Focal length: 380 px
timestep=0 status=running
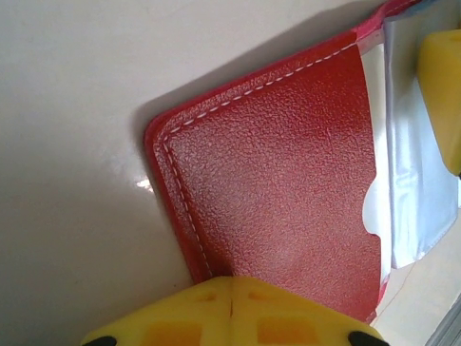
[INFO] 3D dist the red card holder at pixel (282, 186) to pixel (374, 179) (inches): 2
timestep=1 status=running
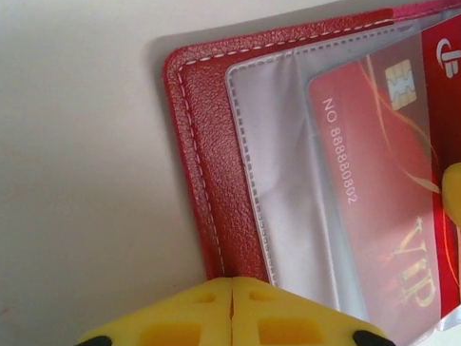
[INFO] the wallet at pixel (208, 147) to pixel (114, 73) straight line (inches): 1
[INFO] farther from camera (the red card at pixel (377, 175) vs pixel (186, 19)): red card at pixel (377, 175)
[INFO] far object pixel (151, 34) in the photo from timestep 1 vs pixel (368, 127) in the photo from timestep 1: pixel (368, 127) in the photo from timestep 1
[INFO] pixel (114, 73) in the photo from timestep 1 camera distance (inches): 3
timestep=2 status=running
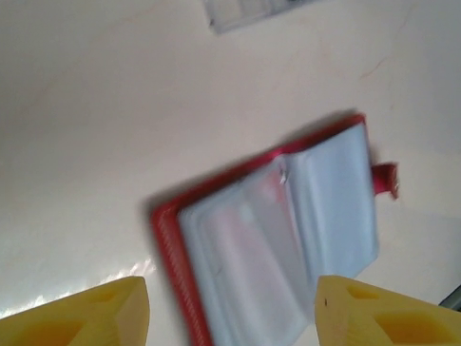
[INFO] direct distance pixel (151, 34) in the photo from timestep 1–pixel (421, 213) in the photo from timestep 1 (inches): 4
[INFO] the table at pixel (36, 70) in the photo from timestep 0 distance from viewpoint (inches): 2
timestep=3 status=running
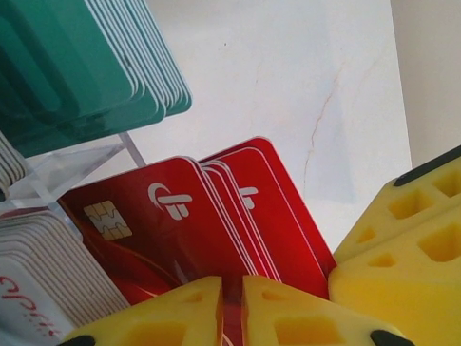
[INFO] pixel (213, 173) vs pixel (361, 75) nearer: pixel (213, 173)
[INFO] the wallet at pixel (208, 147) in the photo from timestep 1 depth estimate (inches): 3
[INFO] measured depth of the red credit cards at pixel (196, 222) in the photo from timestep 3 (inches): 3
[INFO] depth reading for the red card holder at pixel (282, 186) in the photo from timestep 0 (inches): 4
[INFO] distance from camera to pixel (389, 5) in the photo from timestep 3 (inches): 19
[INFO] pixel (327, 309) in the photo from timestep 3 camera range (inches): 3
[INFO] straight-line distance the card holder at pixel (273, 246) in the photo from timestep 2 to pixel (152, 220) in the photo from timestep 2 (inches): 3
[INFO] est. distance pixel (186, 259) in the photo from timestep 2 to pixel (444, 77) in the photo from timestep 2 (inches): 11
